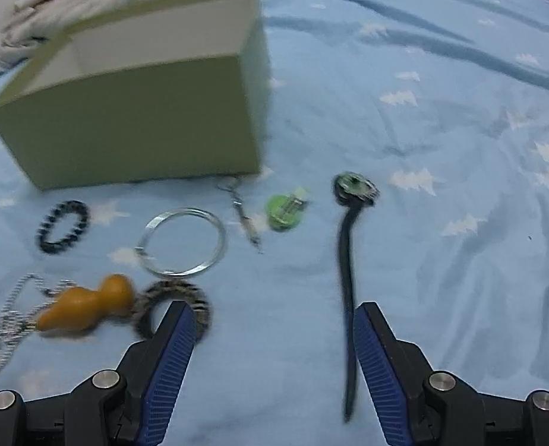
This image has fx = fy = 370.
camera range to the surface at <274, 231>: 25.4 centimeters.
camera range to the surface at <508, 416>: 6.4 centimeters.
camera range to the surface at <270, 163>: 30.0 centimeters.
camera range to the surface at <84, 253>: 26.1 centimeters.
